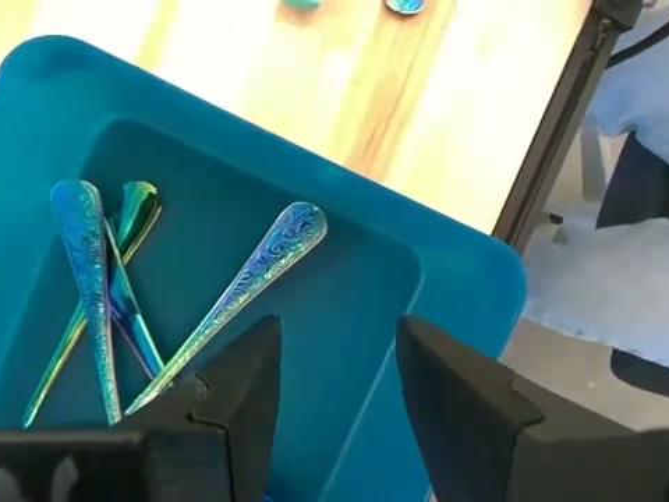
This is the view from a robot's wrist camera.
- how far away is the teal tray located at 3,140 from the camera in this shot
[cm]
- 13.4 cm.
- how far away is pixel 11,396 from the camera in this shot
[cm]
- 18.7 cm.
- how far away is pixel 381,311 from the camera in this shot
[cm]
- 22.4 cm.
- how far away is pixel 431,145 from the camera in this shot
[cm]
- 22.1 cm.
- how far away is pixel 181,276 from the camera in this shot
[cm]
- 20.1 cm.
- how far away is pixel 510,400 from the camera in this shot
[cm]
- 6.7 cm.
